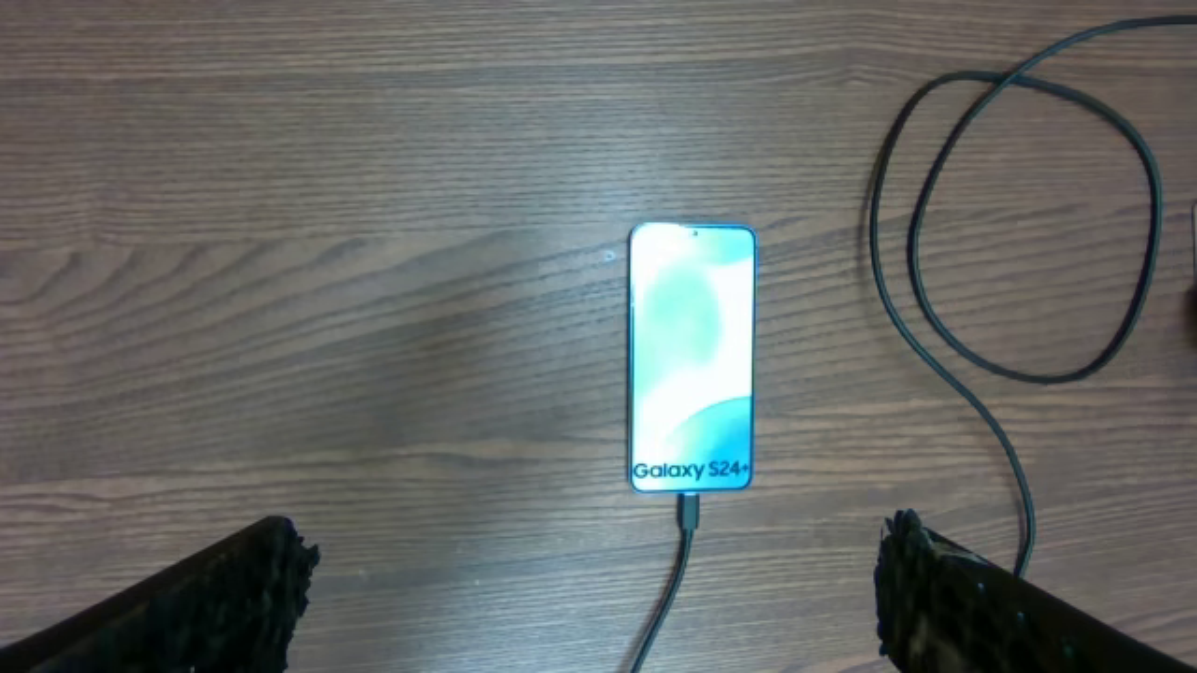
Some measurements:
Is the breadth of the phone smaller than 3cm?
No.
